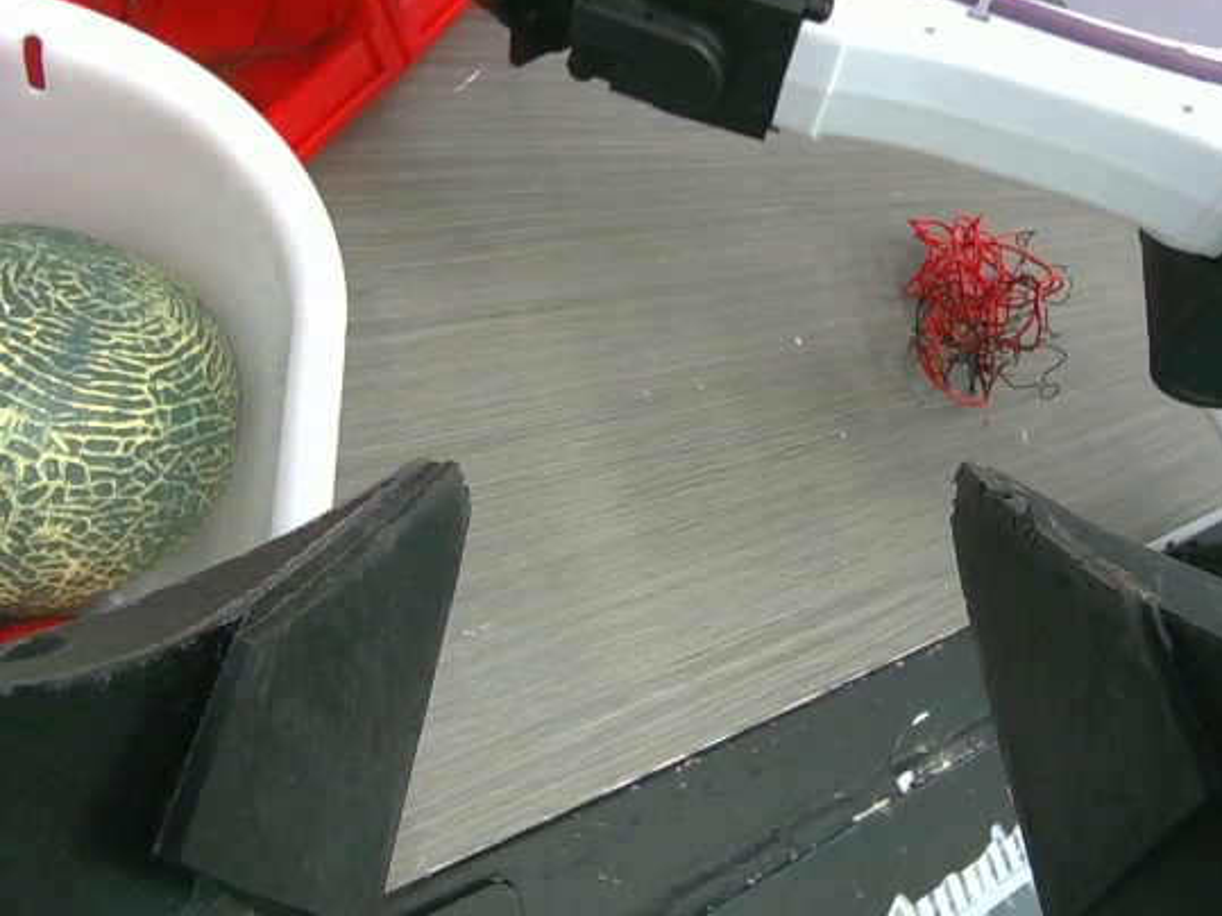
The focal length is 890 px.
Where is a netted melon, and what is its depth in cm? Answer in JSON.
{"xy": [103, 418], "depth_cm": 24.0}
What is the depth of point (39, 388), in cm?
23.0
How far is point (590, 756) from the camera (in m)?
0.381
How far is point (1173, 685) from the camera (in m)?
0.078
